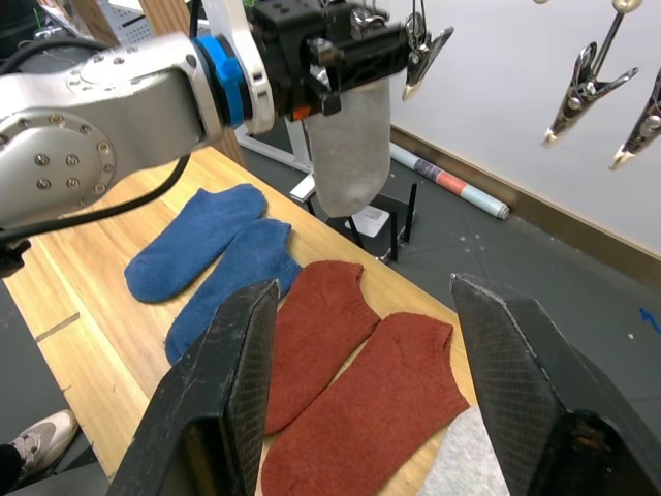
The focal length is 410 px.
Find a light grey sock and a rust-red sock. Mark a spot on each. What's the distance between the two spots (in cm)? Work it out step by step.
Light grey sock: pixel (471, 452), depth ≈ 28.8 cm
Rust-red sock: pixel (398, 395), depth ≈ 31.6 cm
Gap across the image ≈ 5.8 cm
Depth gap = 31.6 - 28.8 = 2.8 cm
Straight-line distance = √(gap across the image² + depth gap²) = √(5.8² + 2.8²) = 6.4 cm
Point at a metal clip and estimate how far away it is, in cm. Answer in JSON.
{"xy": [646, 131], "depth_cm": 16.8}
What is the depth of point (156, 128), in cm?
20.4
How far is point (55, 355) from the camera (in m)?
0.388
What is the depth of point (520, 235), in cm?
113.2
